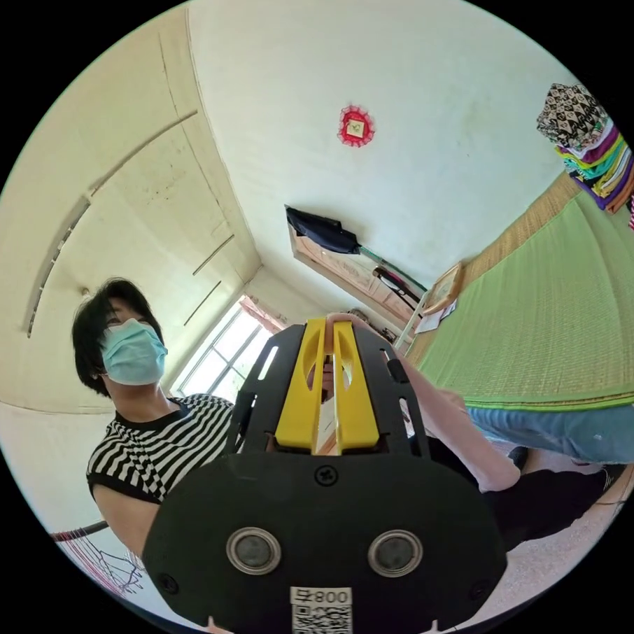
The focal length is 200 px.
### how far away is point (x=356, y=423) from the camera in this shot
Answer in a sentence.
The range from the camera to point (x=356, y=423) is 0.063 m.

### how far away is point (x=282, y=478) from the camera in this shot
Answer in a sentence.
The range from the camera to point (x=282, y=478) is 0.042 m.

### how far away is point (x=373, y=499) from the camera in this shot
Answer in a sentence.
The range from the camera to point (x=373, y=499) is 0.036 m.

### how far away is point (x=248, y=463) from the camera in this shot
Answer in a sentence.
The range from the camera to point (x=248, y=463) is 0.045 m.

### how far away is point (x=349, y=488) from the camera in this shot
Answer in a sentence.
The range from the camera to point (x=349, y=488) is 0.039 m.

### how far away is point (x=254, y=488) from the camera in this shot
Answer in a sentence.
The range from the camera to point (x=254, y=488) is 0.039 m.

